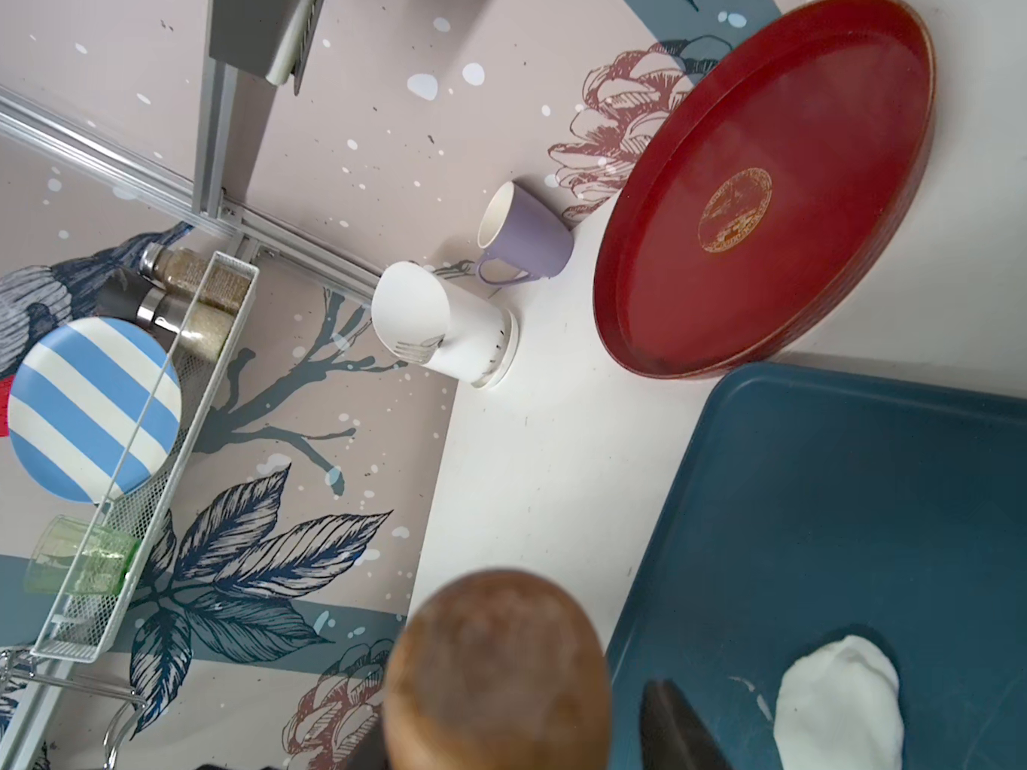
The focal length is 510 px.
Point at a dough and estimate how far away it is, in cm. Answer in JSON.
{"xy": [837, 711], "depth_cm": 24.0}
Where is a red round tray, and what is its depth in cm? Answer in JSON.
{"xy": [772, 184], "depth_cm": 40.3}
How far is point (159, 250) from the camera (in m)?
0.609
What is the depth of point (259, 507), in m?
0.704
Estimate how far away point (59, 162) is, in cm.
64.2
